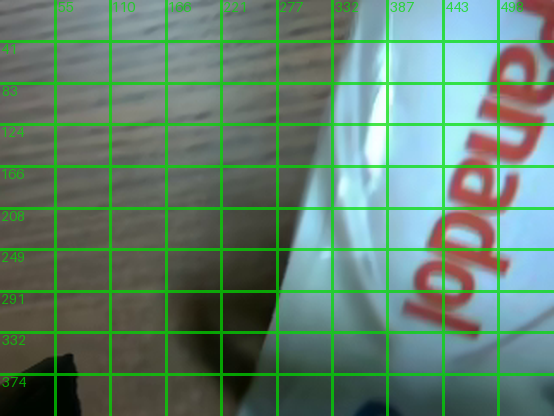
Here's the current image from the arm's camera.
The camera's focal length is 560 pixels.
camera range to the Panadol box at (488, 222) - 77 millimetres
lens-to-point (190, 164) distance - 118 millimetres
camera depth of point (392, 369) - 88 millimetres
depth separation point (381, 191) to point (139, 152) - 39 millimetres
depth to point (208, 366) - 132 millimetres
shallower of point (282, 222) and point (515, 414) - point (515, 414)
